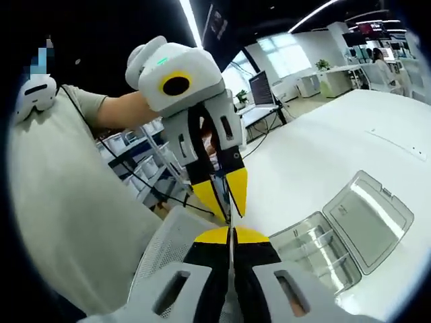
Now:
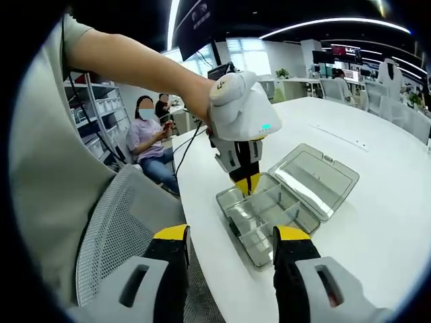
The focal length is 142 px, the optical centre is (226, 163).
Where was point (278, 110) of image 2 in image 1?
[329, 112]
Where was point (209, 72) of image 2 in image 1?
[250, 80]
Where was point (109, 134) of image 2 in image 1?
[162, 150]
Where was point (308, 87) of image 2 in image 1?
[351, 75]
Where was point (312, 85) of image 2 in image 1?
[354, 72]
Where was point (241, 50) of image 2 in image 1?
[275, 47]
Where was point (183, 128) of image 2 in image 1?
hidden
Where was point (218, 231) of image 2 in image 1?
hidden
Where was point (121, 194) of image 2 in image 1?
[169, 238]
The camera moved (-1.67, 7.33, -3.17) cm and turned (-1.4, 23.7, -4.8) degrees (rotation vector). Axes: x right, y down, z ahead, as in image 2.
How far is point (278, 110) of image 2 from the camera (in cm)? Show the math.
In image 1: (329, 112)
Lens distortion: too large to triangulate
Depth by eye ≈ 81.4 cm
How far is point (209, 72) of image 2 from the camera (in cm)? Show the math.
In image 1: (250, 80)
Lens distortion: too large to triangulate
Depth by eye ≈ 95.7 cm
